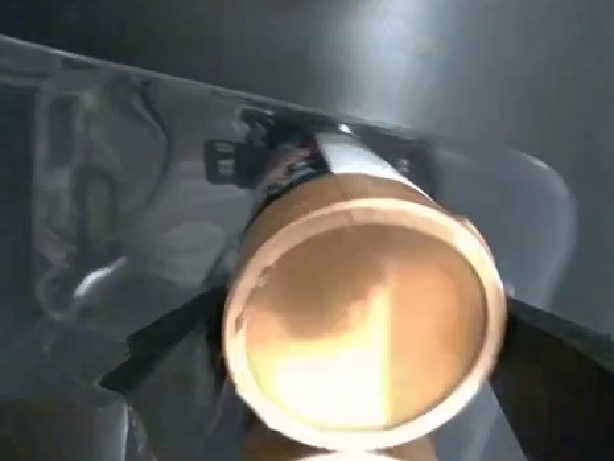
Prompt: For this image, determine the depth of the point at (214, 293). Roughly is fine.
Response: 10cm

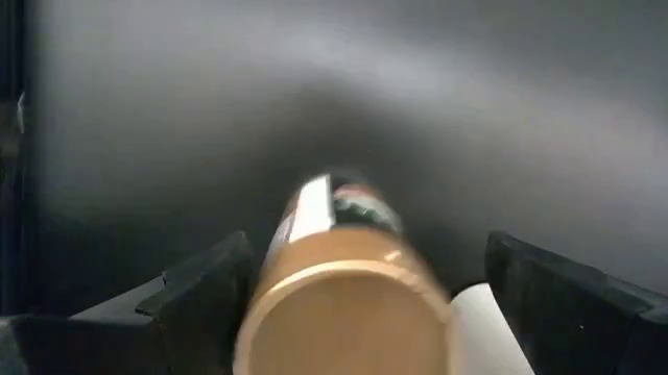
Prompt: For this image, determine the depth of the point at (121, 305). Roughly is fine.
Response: 6cm

